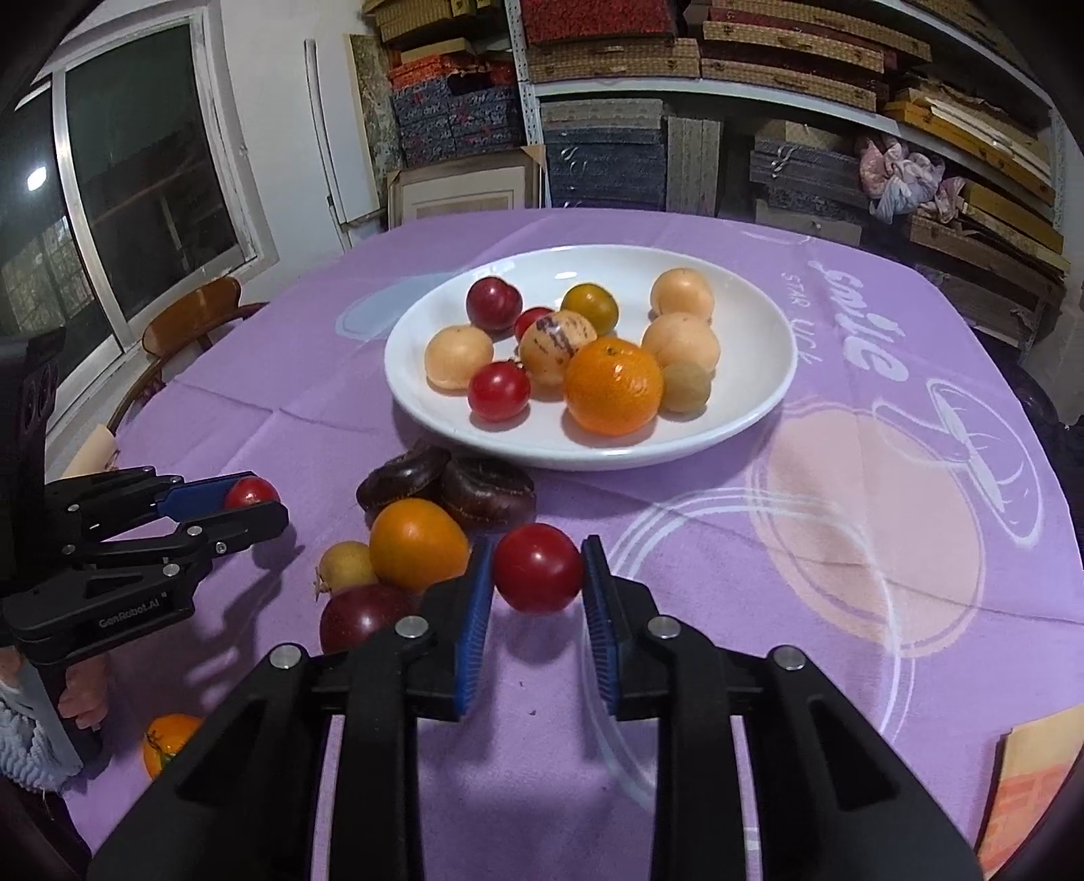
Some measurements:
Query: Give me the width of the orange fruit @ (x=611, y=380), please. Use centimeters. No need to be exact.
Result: 5
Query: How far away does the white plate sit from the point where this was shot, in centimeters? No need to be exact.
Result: 21
